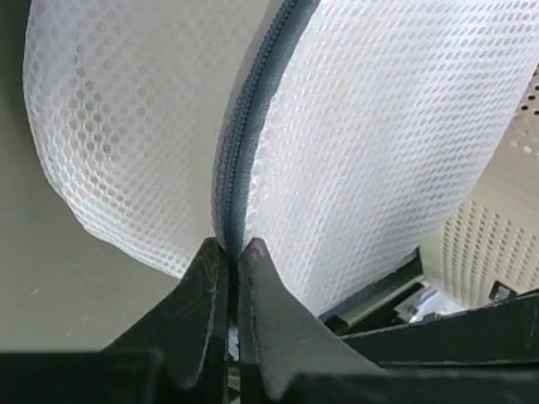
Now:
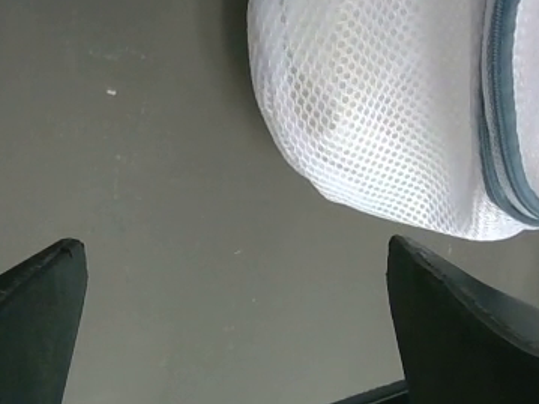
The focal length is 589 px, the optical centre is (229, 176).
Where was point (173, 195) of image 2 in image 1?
out of view
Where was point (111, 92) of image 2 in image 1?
out of view
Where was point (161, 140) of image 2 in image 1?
out of view
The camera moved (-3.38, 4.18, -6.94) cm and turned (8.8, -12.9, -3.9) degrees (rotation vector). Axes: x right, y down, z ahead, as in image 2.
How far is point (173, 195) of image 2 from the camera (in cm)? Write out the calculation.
Match in image 1: out of view, so can't triangulate
Estimated depth ≈ 27.7 cm
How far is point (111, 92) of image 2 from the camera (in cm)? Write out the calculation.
Match in image 1: out of view, so can't triangulate
Estimated depth ≈ 23.9 cm
